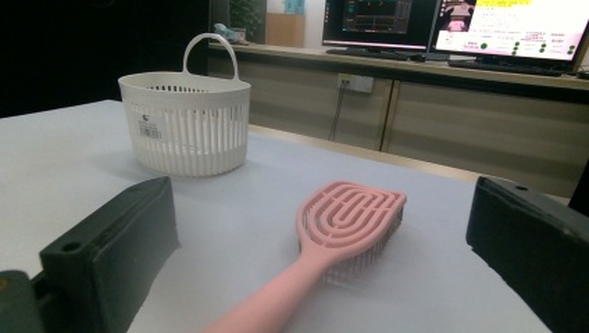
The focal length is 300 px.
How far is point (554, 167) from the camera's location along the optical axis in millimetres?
1231

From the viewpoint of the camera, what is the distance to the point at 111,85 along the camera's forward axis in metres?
1.530

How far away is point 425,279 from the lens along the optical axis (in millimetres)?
223

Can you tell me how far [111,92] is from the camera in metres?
1.537

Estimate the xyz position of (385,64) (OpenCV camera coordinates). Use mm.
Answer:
(407, -453, 1340)

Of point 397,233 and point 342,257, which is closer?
point 342,257

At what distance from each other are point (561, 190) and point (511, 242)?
5.210 ft

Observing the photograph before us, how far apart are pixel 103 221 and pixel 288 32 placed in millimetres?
2758

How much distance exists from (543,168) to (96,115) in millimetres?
1572

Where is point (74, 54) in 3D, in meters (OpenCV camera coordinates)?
(-0.990, -0.502, 1.350)

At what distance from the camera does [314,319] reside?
0.187m

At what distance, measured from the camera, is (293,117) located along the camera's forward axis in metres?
1.673

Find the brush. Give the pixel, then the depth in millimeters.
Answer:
[334, 240], 215 millimeters

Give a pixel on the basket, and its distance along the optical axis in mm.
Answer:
[185,121], 318 mm

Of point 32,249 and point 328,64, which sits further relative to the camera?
point 328,64

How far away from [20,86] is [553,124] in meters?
2.103

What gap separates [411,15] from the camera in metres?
1.559

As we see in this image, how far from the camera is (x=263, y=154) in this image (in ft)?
1.411

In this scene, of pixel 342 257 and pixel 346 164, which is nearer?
pixel 342 257
